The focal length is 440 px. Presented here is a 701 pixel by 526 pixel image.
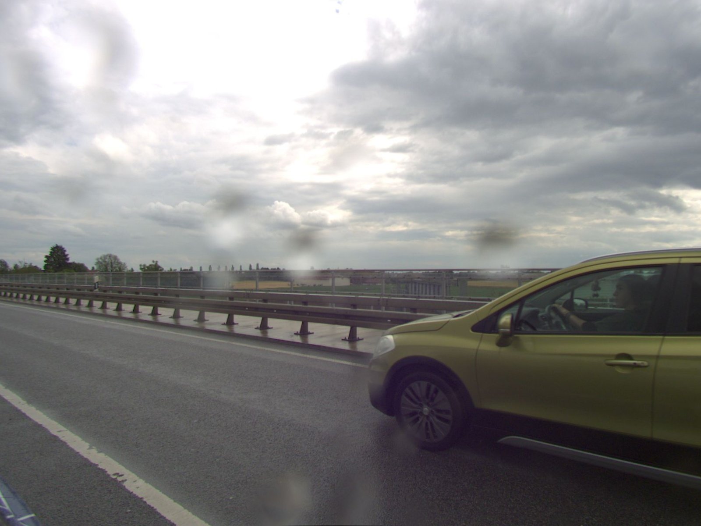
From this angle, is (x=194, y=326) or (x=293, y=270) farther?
(x=293, y=270)

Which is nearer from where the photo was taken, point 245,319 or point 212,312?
point 212,312

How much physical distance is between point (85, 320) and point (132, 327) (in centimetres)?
314

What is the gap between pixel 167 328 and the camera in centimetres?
1085

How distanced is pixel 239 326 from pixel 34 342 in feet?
13.9

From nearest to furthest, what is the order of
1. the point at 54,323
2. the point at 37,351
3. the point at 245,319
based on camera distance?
the point at 37,351 → the point at 245,319 → the point at 54,323

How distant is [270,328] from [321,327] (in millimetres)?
1159

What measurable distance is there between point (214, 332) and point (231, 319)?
1007 mm

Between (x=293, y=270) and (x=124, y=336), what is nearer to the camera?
(x=124, y=336)

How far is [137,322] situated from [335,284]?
5712 millimetres

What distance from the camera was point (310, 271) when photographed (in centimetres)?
1342

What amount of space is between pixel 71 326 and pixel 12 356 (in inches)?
178

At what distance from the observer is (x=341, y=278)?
41.3 ft

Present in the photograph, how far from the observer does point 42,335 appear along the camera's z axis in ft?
33.5

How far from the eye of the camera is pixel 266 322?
11228mm

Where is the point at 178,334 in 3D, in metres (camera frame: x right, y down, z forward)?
(-3.94, 1.58, 9.79)

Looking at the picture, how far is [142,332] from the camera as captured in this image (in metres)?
10.6

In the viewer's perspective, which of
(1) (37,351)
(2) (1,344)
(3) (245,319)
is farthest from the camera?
(3) (245,319)

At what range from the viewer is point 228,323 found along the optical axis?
10.7 meters

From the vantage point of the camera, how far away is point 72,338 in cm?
956

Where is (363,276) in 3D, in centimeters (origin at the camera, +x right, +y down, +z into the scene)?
(33, 38, 1218)

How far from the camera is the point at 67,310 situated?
16128 millimetres

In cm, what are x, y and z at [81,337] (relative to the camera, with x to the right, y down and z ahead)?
(-613, 164, 972)
